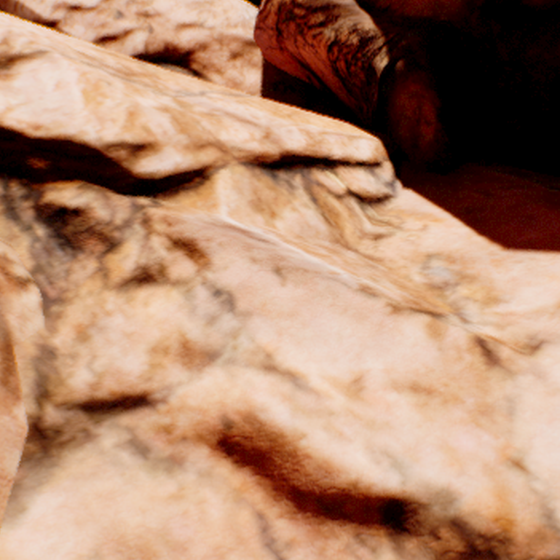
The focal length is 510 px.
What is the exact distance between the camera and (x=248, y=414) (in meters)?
4.43

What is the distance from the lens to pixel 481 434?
3.82 meters

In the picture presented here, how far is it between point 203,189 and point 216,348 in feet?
9.11

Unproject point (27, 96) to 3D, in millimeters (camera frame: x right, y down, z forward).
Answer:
(-3421, -2584, 7641)

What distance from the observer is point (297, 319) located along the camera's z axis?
16.1 ft

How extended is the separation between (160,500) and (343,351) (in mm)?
1821

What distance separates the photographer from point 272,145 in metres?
7.71

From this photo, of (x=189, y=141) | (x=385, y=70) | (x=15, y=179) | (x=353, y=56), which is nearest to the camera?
(x=15, y=179)

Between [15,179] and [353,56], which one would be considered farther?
[353,56]

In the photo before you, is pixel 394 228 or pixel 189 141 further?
pixel 189 141

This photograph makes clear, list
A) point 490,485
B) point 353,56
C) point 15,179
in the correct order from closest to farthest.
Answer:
point 490,485, point 15,179, point 353,56

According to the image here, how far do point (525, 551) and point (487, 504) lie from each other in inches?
13.9

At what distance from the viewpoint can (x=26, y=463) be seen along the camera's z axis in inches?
171

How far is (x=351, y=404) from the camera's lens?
4.26 meters

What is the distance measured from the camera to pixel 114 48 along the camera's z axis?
1253 cm

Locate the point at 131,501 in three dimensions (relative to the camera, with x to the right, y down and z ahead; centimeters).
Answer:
(-103, 160, 404)

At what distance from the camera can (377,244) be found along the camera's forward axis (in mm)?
6668

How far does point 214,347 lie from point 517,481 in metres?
2.83

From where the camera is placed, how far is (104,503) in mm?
4044

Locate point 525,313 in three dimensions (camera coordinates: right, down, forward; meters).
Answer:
(2.38, 0.33, 4.63)

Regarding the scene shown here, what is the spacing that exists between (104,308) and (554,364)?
4320mm

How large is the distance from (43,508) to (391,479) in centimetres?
248

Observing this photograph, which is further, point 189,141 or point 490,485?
point 189,141
